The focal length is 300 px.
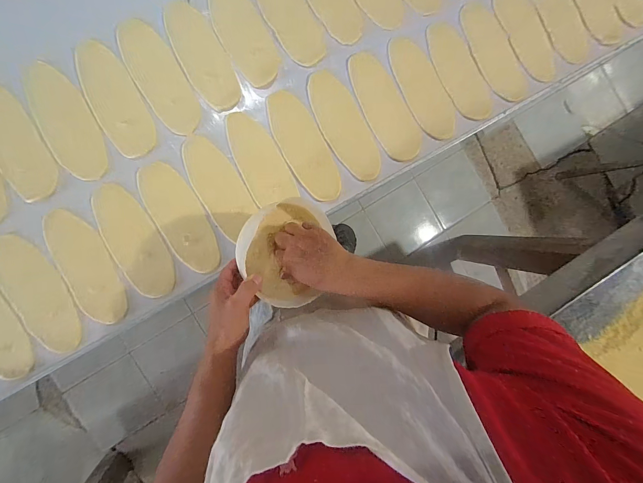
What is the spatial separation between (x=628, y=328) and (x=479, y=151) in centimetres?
113.2

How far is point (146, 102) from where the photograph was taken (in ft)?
1.861

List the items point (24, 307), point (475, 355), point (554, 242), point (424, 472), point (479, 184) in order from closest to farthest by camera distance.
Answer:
1. point (424, 472)
2. point (475, 355)
3. point (24, 307)
4. point (554, 242)
5. point (479, 184)

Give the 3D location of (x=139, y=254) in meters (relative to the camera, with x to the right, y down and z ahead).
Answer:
(-0.343, 0.024, 0.564)

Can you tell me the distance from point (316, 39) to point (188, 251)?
0.487 meters

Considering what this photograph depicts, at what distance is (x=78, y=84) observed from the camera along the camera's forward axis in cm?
55.8

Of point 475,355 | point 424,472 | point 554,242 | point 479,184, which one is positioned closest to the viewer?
point 424,472

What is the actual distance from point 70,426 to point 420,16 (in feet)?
6.542

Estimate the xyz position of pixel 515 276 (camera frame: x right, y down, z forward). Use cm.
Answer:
(81.5, 14.8, 125.3)

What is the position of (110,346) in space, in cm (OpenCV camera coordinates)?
(-95.9, 47.8, 135.7)

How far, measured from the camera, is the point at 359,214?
146.4 cm

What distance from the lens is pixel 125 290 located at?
55.8cm

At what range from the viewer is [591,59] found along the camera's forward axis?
695 millimetres

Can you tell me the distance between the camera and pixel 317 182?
1.972 feet

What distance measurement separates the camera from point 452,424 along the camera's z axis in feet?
0.734

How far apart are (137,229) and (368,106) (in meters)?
0.525

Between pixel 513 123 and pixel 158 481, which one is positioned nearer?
pixel 158 481

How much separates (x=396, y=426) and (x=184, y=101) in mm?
623

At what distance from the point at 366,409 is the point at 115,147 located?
61.5cm

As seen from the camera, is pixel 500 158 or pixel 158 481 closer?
pixel 158 481

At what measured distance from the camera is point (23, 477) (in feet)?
4.405

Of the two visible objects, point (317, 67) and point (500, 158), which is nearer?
point (317, 67)

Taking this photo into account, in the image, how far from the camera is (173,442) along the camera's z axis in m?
0.387
